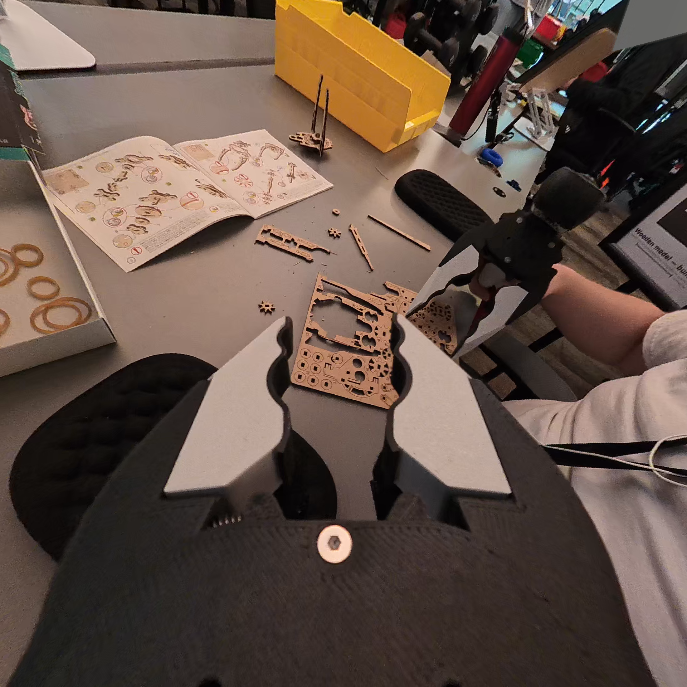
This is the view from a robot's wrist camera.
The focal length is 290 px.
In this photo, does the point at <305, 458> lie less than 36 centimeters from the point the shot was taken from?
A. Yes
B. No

A

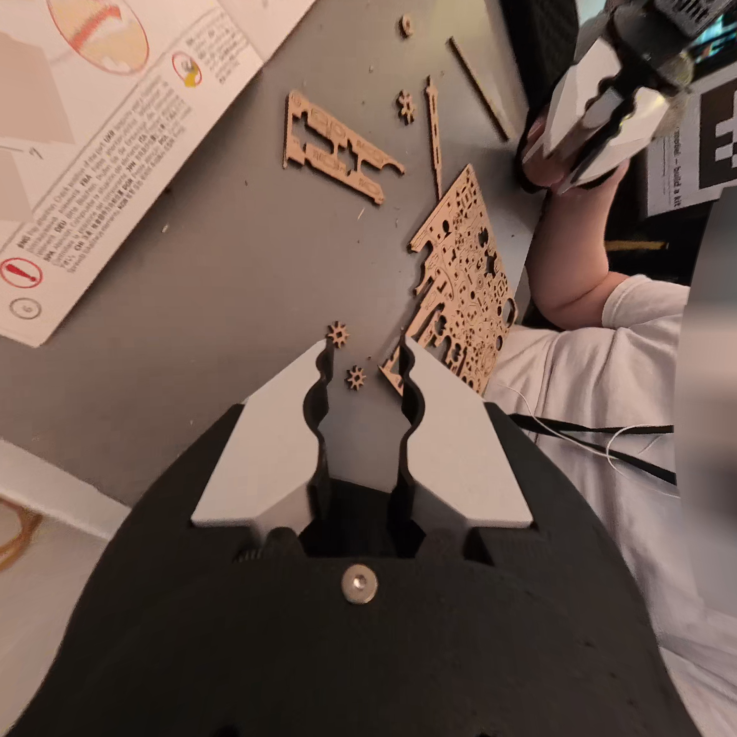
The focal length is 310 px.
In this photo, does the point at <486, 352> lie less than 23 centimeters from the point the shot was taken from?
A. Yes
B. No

B

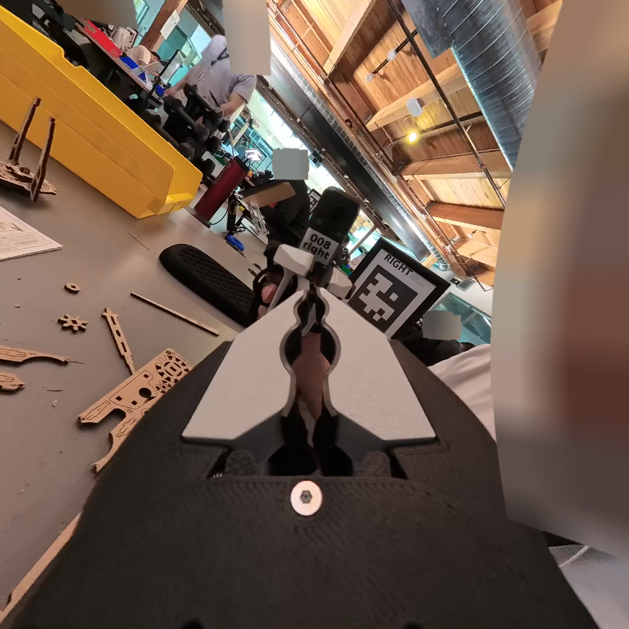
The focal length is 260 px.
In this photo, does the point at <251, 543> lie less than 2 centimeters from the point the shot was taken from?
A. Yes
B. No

B

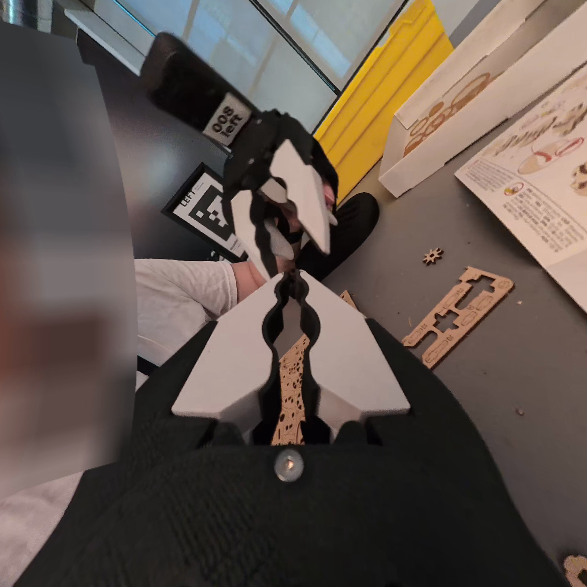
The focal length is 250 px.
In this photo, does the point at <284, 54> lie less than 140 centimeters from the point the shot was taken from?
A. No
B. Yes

A

